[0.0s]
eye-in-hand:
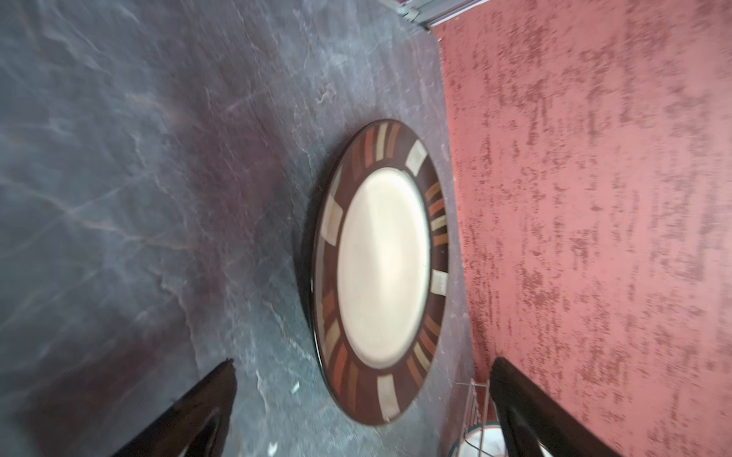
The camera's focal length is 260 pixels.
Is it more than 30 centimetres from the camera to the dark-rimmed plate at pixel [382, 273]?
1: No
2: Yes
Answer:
1
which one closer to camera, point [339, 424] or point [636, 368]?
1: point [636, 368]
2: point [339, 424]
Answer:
2
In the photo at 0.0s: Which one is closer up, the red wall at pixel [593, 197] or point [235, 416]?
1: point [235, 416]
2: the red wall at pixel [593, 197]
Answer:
1
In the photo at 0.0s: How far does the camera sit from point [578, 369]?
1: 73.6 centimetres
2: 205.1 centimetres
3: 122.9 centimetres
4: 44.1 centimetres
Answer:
4
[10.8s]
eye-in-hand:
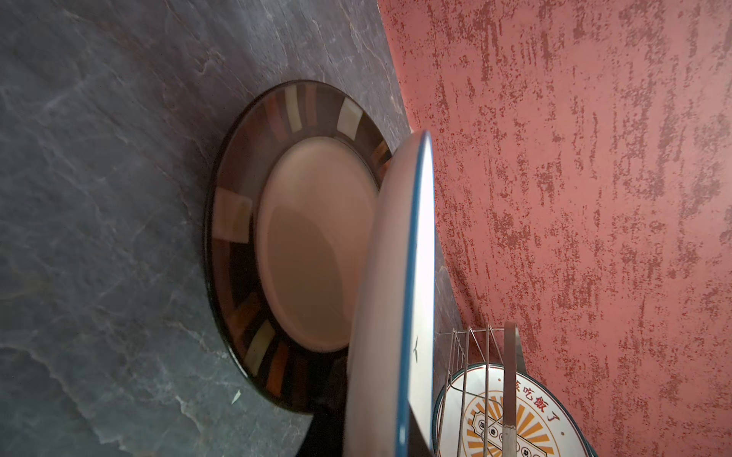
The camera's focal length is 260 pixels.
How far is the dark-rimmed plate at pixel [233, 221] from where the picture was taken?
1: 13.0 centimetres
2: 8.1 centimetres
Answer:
1
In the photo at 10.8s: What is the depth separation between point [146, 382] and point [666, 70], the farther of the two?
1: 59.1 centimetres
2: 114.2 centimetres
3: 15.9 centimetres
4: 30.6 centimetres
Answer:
3
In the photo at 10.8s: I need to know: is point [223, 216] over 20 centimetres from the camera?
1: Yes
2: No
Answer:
2
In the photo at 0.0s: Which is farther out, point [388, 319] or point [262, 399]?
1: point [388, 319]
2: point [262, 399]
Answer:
1
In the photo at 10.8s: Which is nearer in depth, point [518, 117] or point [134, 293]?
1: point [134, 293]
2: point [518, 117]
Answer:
1
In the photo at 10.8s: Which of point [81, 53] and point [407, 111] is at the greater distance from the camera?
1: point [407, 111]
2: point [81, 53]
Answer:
1
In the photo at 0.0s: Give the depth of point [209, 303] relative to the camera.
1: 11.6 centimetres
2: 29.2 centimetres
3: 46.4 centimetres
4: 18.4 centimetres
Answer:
1
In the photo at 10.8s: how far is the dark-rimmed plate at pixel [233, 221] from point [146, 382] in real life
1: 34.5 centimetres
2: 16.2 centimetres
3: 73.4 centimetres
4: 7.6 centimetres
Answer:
4
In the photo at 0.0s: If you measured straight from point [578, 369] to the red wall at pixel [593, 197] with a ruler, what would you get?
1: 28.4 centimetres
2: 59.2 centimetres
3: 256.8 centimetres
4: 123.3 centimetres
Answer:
1
